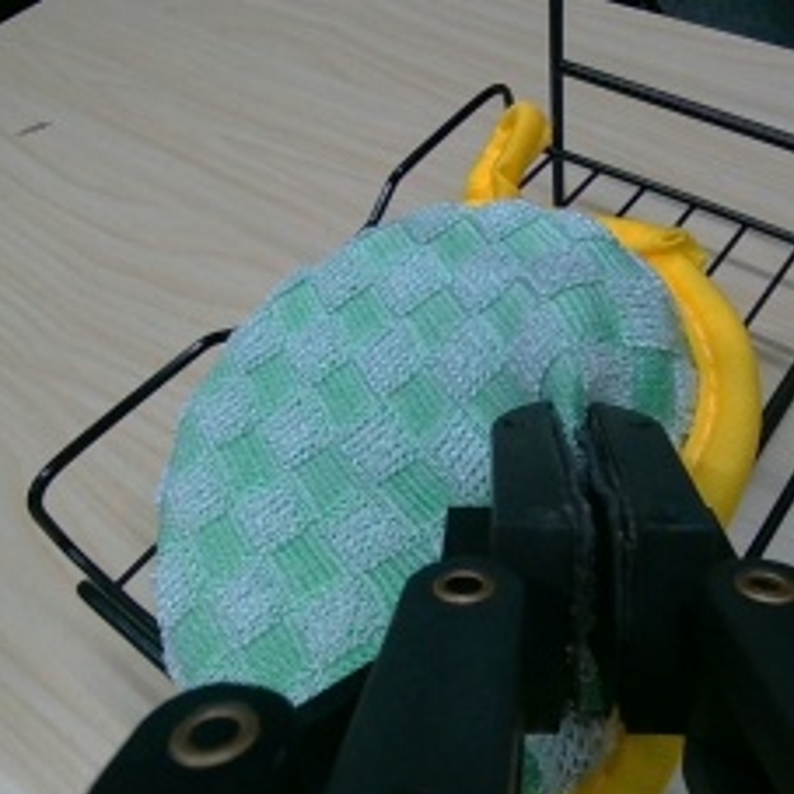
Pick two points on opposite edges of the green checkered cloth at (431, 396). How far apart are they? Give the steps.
Actual span ≈ 9.6 cm
Opposite edges: (159, 590), (629, 256)
Span in the image = √((629 - 159)² + (590 - 256)²) = 577 px
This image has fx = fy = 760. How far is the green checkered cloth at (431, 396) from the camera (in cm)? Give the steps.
Depth = focal length × actual span / span in the image = 760 × 9.6 / 577 = 12.6 cm
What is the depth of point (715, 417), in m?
0.135
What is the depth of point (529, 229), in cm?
13.6
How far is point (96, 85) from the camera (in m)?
0.380
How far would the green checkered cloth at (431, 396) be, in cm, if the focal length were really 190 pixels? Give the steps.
Depth = focal length × actual span / span in the image = 190 × 9.6 / 577 = 3.2 cm
